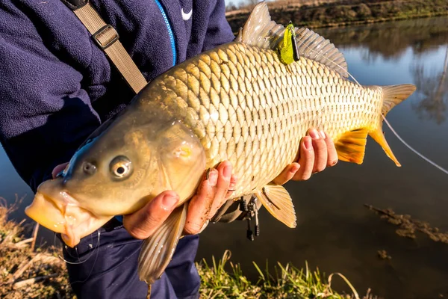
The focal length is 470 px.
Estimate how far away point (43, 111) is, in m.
0.785
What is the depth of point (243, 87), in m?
0.721
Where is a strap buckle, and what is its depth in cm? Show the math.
Pixel: (105, 37)
Edges: (95, 42), (116, 31)
Span in the image = √((116 − 95)² + (42 − 31)²) = 24 px
Real span ≈ 4.1 cm
Distance = focal length × real span ÷ span in the image = 470 × 4.1 ÷ 24 = 80.3 cm
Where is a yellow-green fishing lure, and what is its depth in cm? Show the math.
Pixel: (289, 45)
Edges: (288, 63), (290, 21)
Span in the image = √((290 − 288)² + (63 − 21)²) = 42 px
Real span ≈ 7.2 cm
Distance = focal length × real span ÷ span in the image = 470 × 7.2 ÷ 42 = 80.6 cm
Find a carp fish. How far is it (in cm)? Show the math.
Pixel: (213, 134)
Edges: (31, 217), (414, 86)
Span in the image = √((414 − 31)² + (217 − 86)²) = 405 px
Real span ≈ 59.8 cm
Distance = focal length × real span ÷ span in the image = 470 × 59.8 ÷ 405 = 69.4 cm
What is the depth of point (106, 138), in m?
0.622
